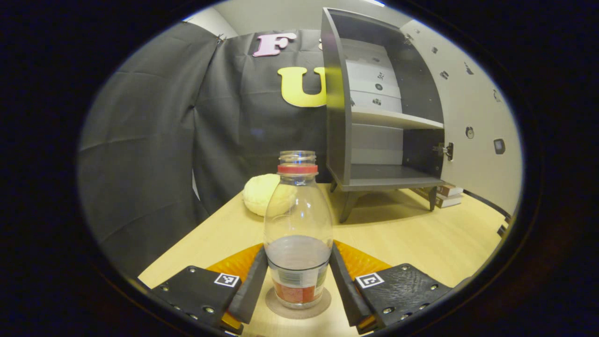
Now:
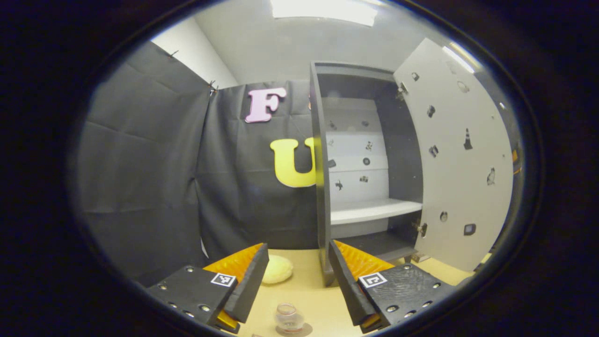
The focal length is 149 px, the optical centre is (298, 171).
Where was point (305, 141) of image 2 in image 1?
[315, 69]
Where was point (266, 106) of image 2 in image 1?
[276, 45]
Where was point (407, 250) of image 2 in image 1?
[432, 180]
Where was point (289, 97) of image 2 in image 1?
[299, 39]
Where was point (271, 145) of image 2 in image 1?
[279, 71]
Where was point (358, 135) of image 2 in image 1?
[369, 65]
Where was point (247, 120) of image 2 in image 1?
[255, 54]
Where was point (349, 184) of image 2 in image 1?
[362, 103]
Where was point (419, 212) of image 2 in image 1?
[441, 132]
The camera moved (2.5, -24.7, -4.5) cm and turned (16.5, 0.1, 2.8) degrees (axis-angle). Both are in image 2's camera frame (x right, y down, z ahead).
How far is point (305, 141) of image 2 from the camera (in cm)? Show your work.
Same point in image 1: (315, 69)
Lens distortion: too large to triangulate
Depth by eye ~ 87.4 cm
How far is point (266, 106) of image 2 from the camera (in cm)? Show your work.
Same point in image 1: (276, 45)
Lens distortion: too large to triangulate
Depth by eye ~ 95.0 cm
